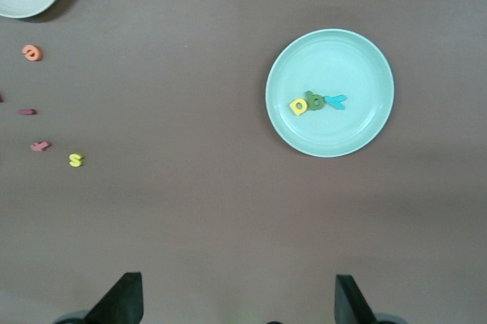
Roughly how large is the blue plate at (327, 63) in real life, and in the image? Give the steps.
True size: about 19.8 cm
Edges: (265, 93), (393, 93)
Apparent size = 393 - 265 = 128 px
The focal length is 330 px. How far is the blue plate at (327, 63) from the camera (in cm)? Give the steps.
Depth = focal length * true size / apparent size = 330 * 19.8 / 128 = 51.0 cm
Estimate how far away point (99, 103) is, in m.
0.576
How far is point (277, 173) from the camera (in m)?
0.585
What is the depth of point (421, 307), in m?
0.636
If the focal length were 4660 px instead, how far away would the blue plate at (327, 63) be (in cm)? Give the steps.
Depth = focal length * true size / apparent size = 4660 * 19.8 / 128 = 720.8 cm
